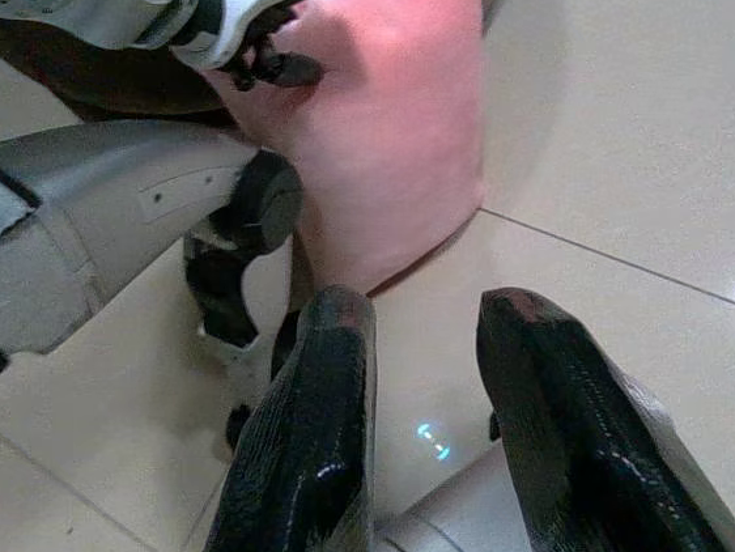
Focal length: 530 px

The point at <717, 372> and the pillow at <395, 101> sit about 46.0 centimeters from each other.
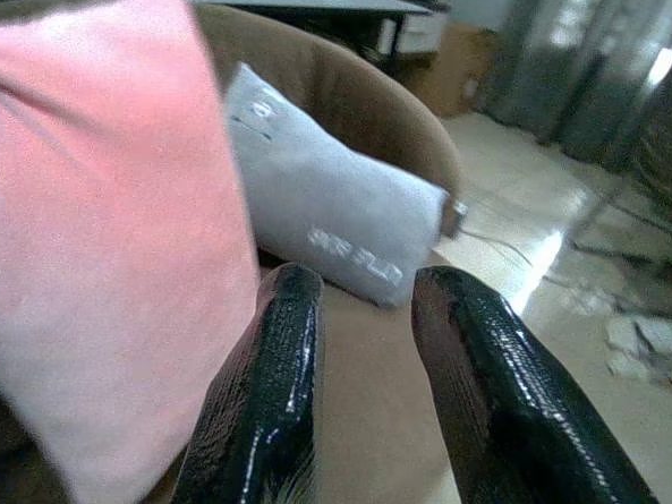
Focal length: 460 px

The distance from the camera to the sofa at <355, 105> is 82.8 centimeters.
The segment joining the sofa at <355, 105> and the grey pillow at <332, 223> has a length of 28.0 centimeters.
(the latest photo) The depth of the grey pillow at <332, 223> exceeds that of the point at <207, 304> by 29.7 centimeters.
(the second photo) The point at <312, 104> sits 82.5 centimeters from the camera.
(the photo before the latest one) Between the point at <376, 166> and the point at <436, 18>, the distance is 13.3 centimeters.
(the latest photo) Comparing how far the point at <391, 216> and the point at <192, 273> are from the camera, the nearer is the point at <192, 273>.
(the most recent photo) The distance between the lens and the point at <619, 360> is 129.1 centimeters.
